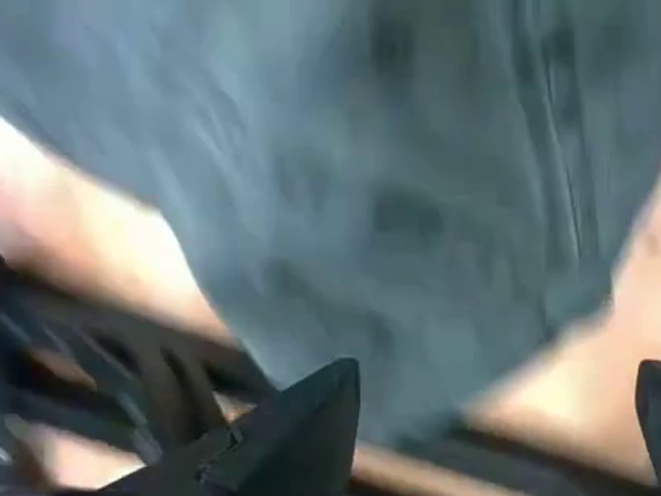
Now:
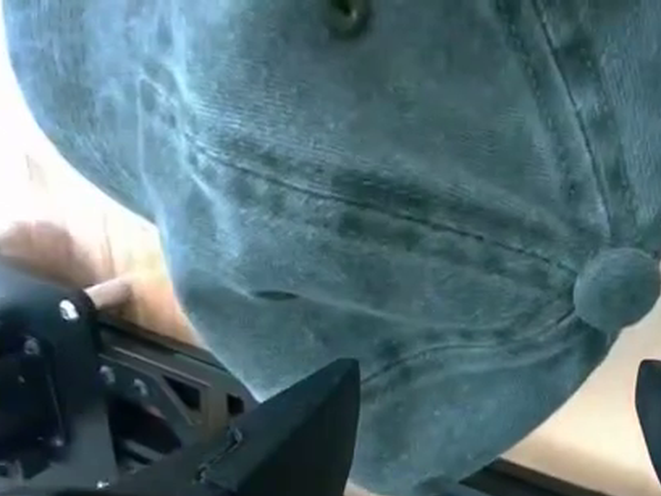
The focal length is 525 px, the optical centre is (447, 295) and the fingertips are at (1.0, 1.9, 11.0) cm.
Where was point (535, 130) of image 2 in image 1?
[527, 156]
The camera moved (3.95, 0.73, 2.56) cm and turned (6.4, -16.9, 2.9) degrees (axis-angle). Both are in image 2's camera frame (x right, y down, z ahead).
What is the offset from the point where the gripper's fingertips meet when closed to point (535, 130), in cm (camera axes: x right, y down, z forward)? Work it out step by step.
Same point in image 1: (527, 156)
Lens distortion: small
With the camera's turn undone = (527, 156) rotated by (-6.4, 16.9, -2.9) degrees = (687, 200)
Disparity in x = 687 - 535 = 152 px
Pixels from centre = 687 - 447 = 240 px
Depth = (focal length * move right - pixels from centre * move ahead) / disparity = (525 * 3.95 - 240 * 2.56) / 152 = (2073.75 - 614.4) / 152 = 1459.35 / 152 = 9.6 cm
Right of the camera = (x - centre x) * depth / focal length = (535 - 447) * 9.6 / 525 = 1.6 cm
Down from the camera = (y - centre y) * depth / focal length = (130 - 295) * 9.6 / 525 = -3.0 cm
From the fingertips = (right, down, depth) - fingertips = (1.6, -3.0, 9.6) - (1.0, 1.9, 11.0) = (0.6, -4.9, -1.4) cm
Between the fingers? no
